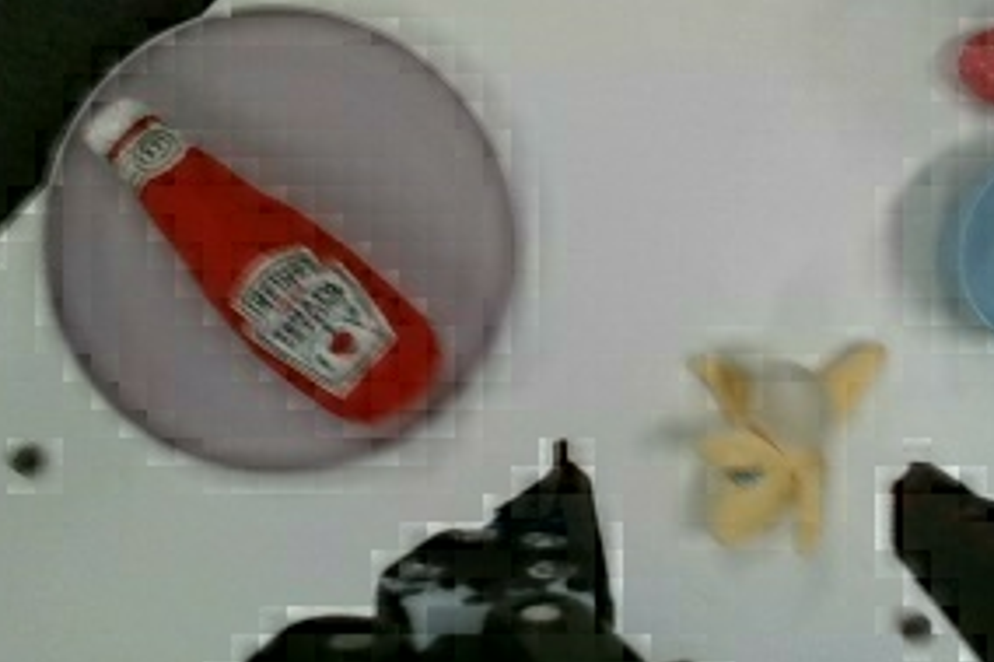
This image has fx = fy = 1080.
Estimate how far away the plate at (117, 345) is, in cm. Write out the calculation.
Physical size: about 24.3 cm
Opposite edges: (47, 238), (516, 238)
Size in pixels = 516 - 47 = 469 px
Depth = focal length * physical size / size in pixels = 1080 * 24.3 / 469 = 56.0 cm
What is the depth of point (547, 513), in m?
0.14
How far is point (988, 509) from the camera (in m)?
0.15
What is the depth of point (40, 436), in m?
0.57
